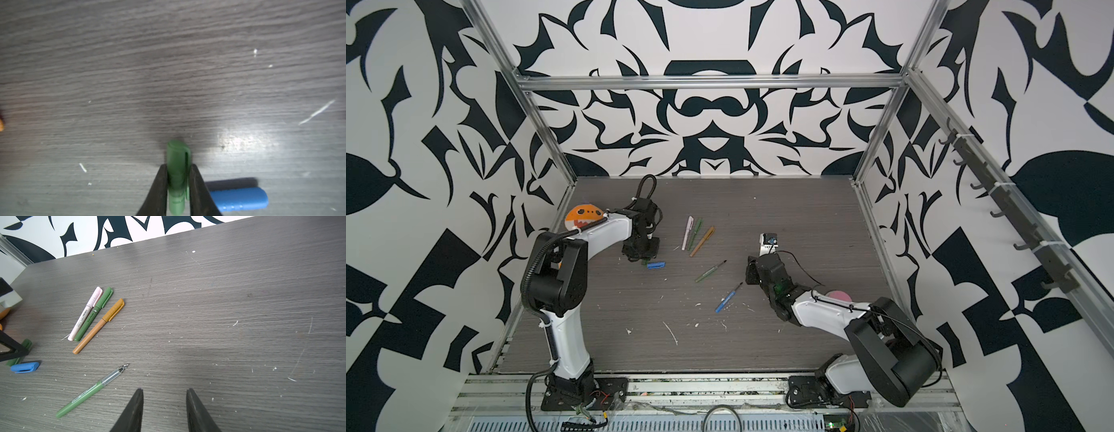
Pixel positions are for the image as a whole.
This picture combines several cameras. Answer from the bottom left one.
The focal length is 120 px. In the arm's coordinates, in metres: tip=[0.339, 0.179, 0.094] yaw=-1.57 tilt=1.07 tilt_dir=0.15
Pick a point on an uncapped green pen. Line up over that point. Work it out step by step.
Uncapped green pen: at (88, 395)
Going straight down, the gripper lands at: (180, 400)
Gap right in the image: about -0.142 m
Gap up in the image: about 0.009 m
Image right, in the arm's axes = (cos(yaw), sin(yaw)) = (cos(-1.57), sin(-1.57)) = (0.001, -1.000)
Image up, in the arm's axes = (-sin(yaw), cos(yaw)) = (1.000, 0.001)
Move = gap right * image right + gap up * image up = -0.142 * (0.001, -1.000) + 0.009 * (1.000, 0.001) = (0.009, 0.142) m
New position = tip + move = (0.339, 0.179) + (0.009, 0.142) = (0.348, 0.321) m
Distance to move = sqrt(0.009^2 + 0.142^2) = 0.142 m
Lined up before the move (within 0.02 m)? 0.142 >= 0.02, so no
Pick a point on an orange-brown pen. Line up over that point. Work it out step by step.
Orange-brown pen: at (97, 328)
Going straight down, the gripper lands at: (180, 400)
Gap right in the image: about -0.159 m
Gap up in the image: about 0.124 m
Image right, in the arm's axes = (cos(yaw), sin(yaw)) = (cos(-1.57), sin(-1.57)) = (0.001, -1.000)
Image up, in the arm's axes = (-sin(yaw), cos(yaw)) = (1.000, 0.001)
Move = gap right * image right + gap up * image up = -0.159 * (0.001, -1.000) + 0.124 * (1.000, 0.001) = (0.124, 0.159) m
New position = tip + move = (0.339, 0.179) + (0.124, 0.159) = (0.463, 0.338) m
Distance to move = sqrt(0.124^2 + 0.159^2) = 0.202 m
Lined up before the move (within 0.02 m)? 0.202 >= 0.02, so no
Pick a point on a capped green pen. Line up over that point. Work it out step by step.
Capped green pen: at (93, 315)
Going straight down, the gripper lands at: (180, 400)
Gap right in the image: about -0.181 m
Gap up in the image: about 0.159 m
Image right, in the arm's axes = (cos(yaw), sin(yaw)) = (cos(-1.57), sin(-1.57)) = (0.001, -1.000)
Image up, in the arm's axes = (-sin(yaw), cos(yaw)) = (1.000, 0.001)
Move = gap right * image right + gap up * image up = -0.181 * (0.001, -1.000) + 0.159 * (1.000, 0.001) = (0.159, 0.181) m
New position = tip + move = (0.339, 0.179) + (0.159, 0.181) = (0.498, 0.360) m
Distance to move = sqrt(0.159^2 + 0.181^2) = 0.241 m
Lined up before the move (within 0.02 m)? 0.241 >= 0.02, so no
